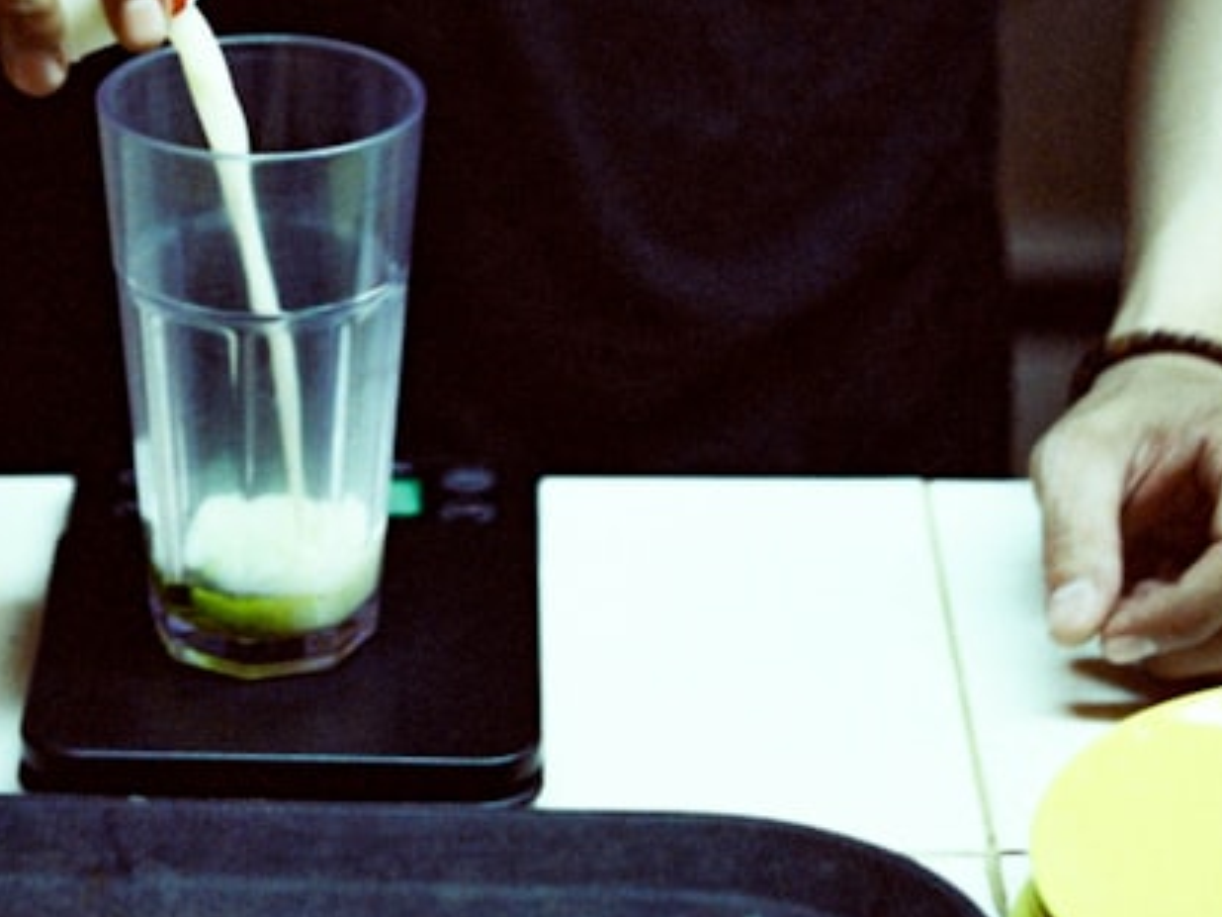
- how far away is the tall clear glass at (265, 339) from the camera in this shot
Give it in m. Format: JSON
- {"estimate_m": 1.165}
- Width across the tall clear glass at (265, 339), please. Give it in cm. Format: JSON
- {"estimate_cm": 6.8}
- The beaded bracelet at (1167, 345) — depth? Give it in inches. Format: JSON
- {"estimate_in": 51.3}
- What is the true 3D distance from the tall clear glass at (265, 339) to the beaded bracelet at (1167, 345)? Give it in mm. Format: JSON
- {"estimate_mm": 289}
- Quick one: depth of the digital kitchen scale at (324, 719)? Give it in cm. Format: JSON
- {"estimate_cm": 115.5}
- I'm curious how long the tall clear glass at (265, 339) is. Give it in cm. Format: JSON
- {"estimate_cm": 16.2}
